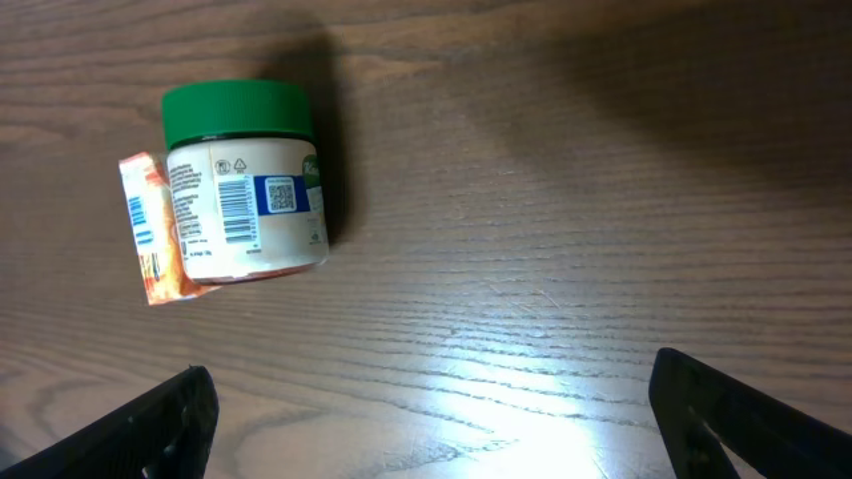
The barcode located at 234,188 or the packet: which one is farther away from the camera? packet
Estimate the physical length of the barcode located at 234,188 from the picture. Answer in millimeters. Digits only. 26
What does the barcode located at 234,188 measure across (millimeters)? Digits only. 13
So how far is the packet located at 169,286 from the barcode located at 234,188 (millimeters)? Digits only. 73
